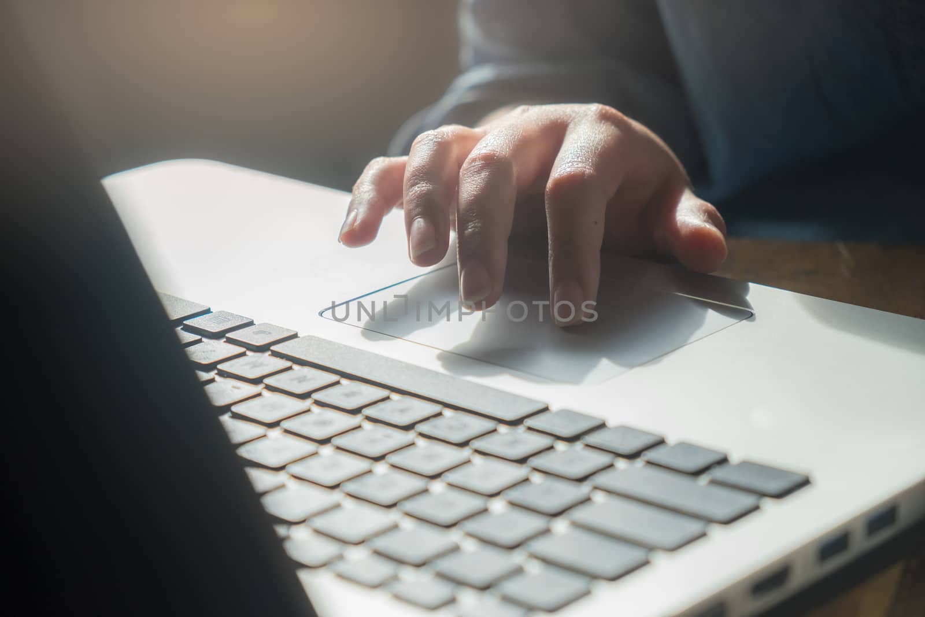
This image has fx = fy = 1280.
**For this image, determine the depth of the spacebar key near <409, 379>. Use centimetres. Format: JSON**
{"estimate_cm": 39.8}

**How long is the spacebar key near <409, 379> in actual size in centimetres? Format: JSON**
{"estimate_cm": 8.6}

